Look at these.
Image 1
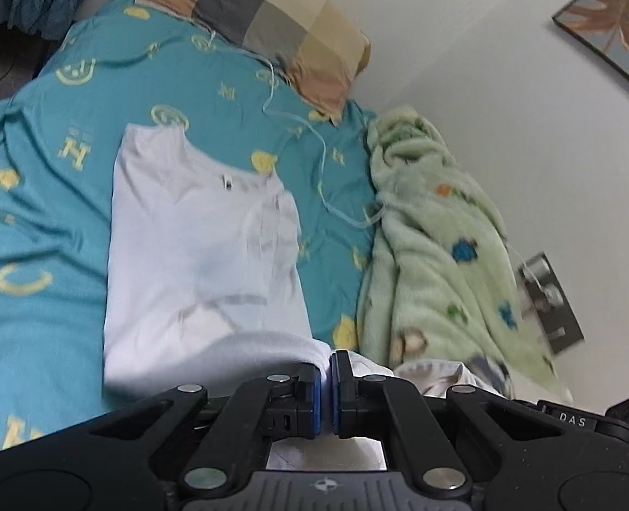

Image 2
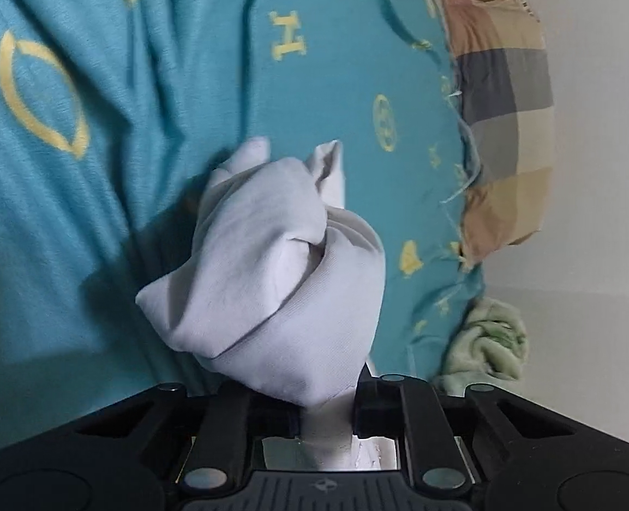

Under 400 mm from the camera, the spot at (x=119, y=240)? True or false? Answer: true
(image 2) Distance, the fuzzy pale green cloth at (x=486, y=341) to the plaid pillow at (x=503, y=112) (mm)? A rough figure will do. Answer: The distance from the fuzzy pale green cloth at (x=486, y=341) to the plaid pillow at (x=503, y=112) is 567 mm.
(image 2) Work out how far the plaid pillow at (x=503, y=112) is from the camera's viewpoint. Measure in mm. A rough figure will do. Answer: The estimated depth of the plaid pillow at (x=503, y=112) from the camera is 897 mm.
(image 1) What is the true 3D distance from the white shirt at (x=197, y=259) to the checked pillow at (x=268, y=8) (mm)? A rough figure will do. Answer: A string stretched from the white shirt at (x=197, y=259) to the checked pillow at (x=268, y=8) would measure 900 mm.
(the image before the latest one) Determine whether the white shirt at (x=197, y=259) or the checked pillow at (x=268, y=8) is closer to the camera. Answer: Comparing how far the white shirt at (x=197, y=259) and the checked pillow at (x=268, y=8) are from the camera, the nearer is the white shirt.
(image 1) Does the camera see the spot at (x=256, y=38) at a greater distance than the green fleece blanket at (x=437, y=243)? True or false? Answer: true
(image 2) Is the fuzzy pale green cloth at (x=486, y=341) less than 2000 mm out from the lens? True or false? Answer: true
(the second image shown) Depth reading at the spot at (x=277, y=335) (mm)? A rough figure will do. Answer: The camera depth at the spot at (x=277, y=335) is 96 mm.
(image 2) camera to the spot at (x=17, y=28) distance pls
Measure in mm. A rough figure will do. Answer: The camera is separated from the spot at (x=17, y=28) by 122 mm.
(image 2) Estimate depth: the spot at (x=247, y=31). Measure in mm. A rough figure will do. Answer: In camera coordinates, the spot at (x=247, y=31) has a depth of 261 mm.
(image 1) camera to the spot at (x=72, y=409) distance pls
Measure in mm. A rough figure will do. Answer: From where the picture was taken, the spot at (x=72, y=409) is about 318 mm away.
